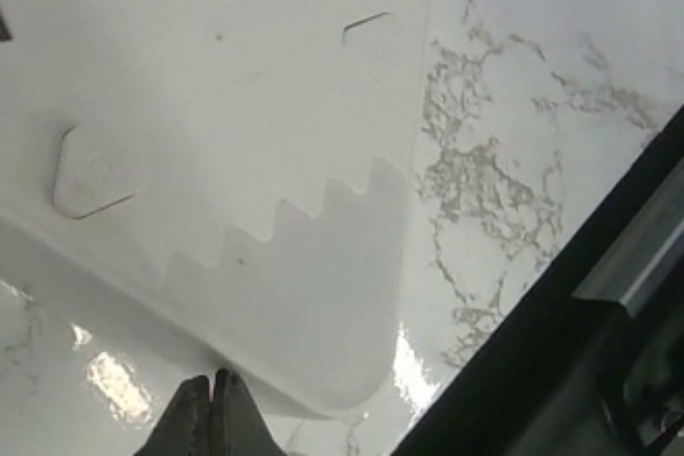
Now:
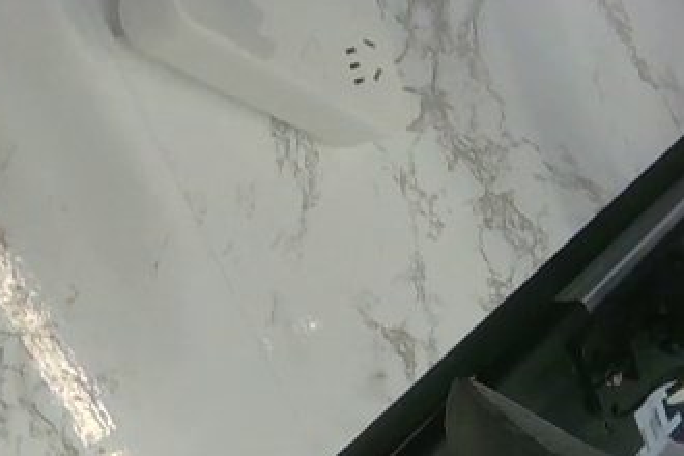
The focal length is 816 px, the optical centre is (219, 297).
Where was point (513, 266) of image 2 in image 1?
[500, 276]
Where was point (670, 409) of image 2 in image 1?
out of view
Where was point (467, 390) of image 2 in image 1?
on the gripper
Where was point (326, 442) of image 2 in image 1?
out of view
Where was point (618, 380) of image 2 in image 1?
out of view
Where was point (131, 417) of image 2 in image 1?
out of view
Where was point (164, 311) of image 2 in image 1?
out of view
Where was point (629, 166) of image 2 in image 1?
out of view
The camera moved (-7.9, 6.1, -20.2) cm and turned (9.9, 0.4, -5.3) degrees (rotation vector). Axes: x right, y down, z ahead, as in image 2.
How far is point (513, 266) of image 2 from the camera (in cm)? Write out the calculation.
In image 1: (500, 276)
Lens distortion: small
With the camera's turn undone = (500, 276) rotated by (-9.9, -0.4, 5.3) degrees = (492, 444)
Disparity in y = 444 − 266 = 178 px
Pixels from centre = 444 − 297 = 147 px
Depth = (focal length × move down − pixels from centre × move ahead) ÷ disparity = (816 × 6.1 − 147 × (-20.2)) ÷ 178 = (4977.6 − (-2969.4)) ÷ 178 = 7947 ÷ 178 = 44.6 cm
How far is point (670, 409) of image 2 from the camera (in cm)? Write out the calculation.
In image 1: out of view, so can't triangulate
Depth ≈ 53.4 cm
